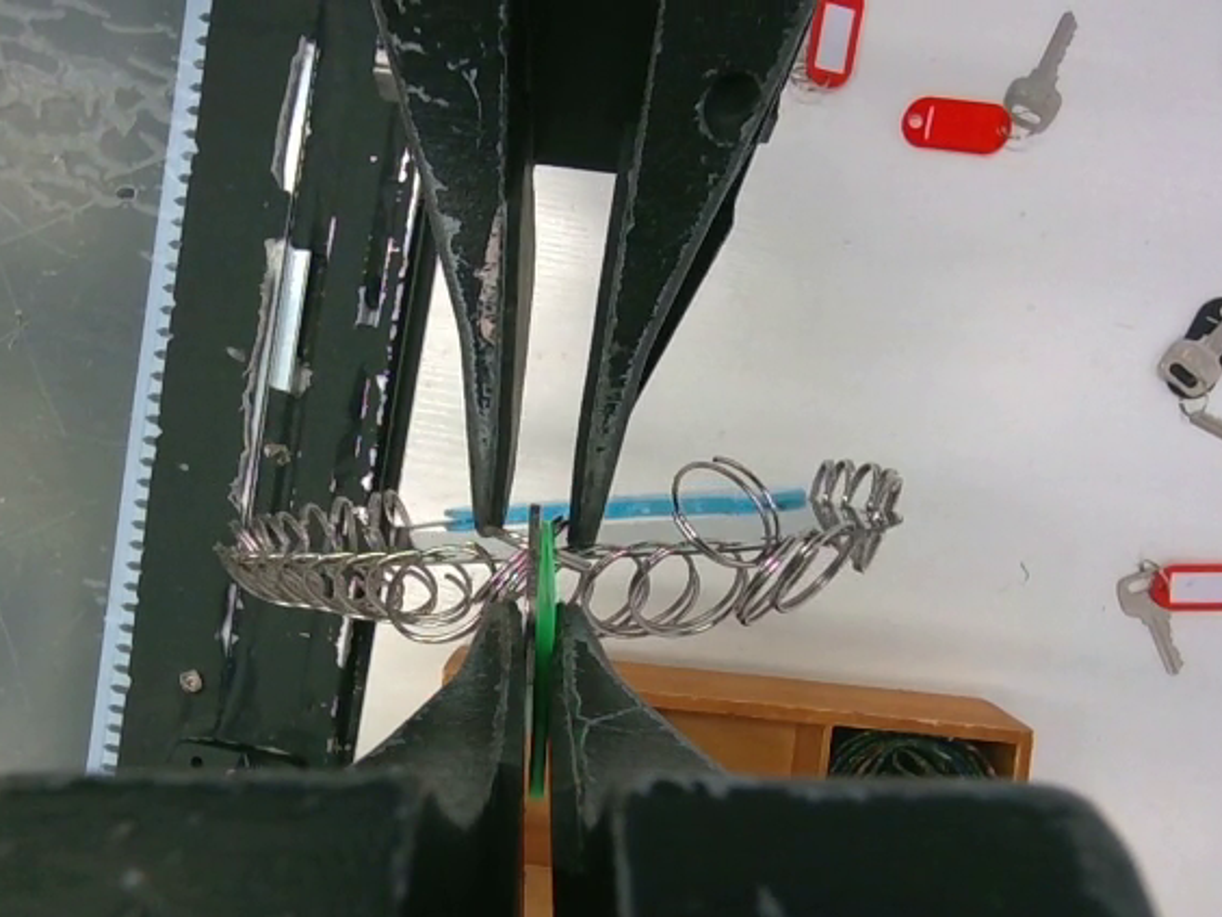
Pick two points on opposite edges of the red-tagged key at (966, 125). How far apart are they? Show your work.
Real span ≈ 4.8 cm
Endpoints: (905, 120), (1010, 130)
Apparent span = √((1010 − 905)² + (130 − 120)²) = 105 px
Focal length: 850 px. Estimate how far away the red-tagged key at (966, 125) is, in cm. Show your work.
Depth = focal length × real span ÷ apparent span = 850 × 4.8 ÷ 105 = 38.9 cm
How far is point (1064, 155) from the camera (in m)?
0.39
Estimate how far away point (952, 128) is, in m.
0.39
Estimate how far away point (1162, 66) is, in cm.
38.1
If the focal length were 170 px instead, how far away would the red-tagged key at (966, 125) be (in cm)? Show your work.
Depth = focal length × real span ÷ apparent span = 170 × 4.8 ÷ 105 = 7.8 cm
